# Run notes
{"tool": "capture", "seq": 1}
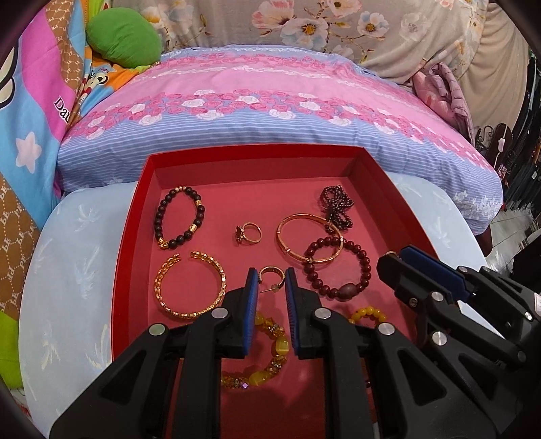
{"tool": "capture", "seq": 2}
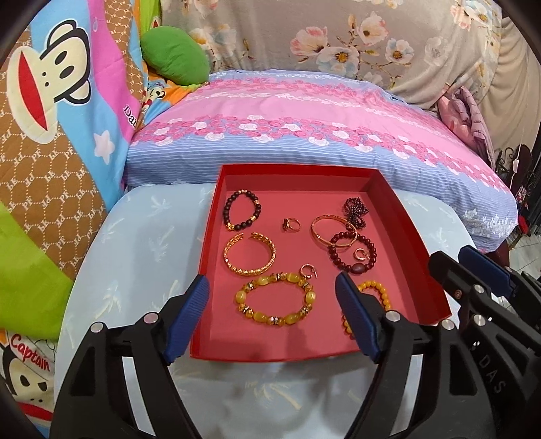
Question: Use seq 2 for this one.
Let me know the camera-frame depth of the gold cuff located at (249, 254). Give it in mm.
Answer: About 239 millimetres

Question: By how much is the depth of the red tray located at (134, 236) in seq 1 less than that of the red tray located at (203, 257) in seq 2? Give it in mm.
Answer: 46 millimetres

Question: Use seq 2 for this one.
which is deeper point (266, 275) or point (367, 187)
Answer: Point (367, 187)

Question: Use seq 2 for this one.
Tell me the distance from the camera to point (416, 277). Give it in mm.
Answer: About 197 millimetres

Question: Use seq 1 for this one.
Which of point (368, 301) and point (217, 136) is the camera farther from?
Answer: Point (217, 136)

